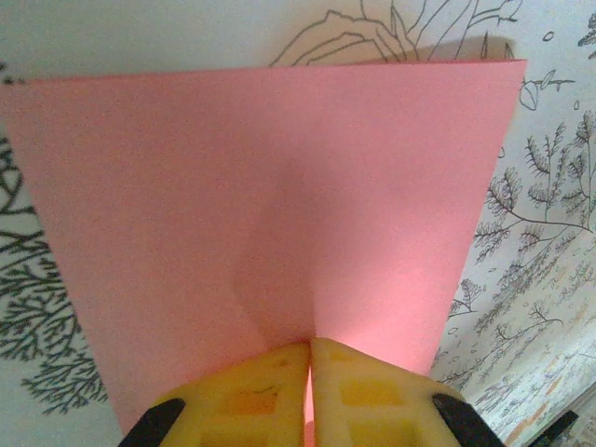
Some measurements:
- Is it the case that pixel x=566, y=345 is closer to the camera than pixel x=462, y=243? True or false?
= False.
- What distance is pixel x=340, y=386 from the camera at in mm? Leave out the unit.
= 69
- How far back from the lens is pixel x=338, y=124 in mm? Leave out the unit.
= 66
